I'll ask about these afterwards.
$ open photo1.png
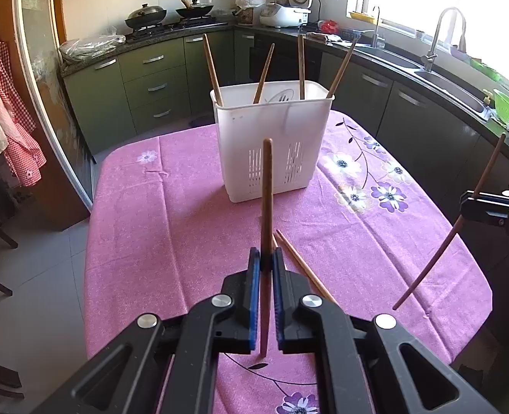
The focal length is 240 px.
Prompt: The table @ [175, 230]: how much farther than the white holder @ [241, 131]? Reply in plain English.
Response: 6.5cm farther.

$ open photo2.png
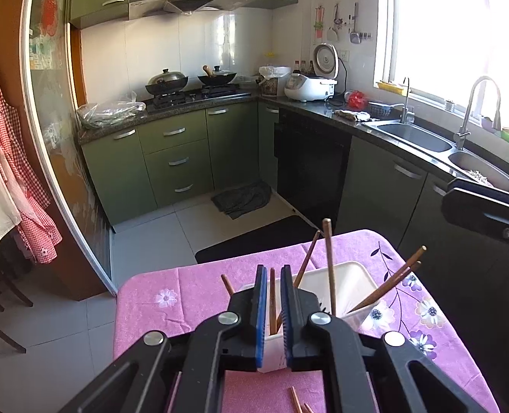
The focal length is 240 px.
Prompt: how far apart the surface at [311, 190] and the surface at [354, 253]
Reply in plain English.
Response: About 95.8cm.

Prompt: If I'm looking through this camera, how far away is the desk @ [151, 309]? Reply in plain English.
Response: The desk @ [151, 309] sits about 37.3cm away.

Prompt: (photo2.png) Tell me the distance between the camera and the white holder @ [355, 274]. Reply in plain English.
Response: Roughly 24.7cm from the viewpoint.

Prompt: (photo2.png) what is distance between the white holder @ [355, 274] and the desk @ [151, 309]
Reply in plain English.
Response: Roughly 34.7cm in a straight line.

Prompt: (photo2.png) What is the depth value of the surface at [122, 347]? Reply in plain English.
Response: Roughly 30.4cm.

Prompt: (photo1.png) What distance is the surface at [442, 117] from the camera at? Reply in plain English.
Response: Close to 60.0cm.

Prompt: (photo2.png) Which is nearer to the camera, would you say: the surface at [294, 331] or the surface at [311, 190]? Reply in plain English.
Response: It's the surface at [294, 331].

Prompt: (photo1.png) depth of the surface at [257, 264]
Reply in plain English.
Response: That's 10.7cm.

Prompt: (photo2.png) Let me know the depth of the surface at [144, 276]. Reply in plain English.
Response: It's 43.6cm away.

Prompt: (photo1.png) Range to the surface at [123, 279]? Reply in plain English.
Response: The surface at [123, 279] sits about 26.7cm away.

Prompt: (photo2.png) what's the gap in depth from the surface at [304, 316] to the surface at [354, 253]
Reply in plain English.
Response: The surface at [354, 253] sits 38.2cm further back.

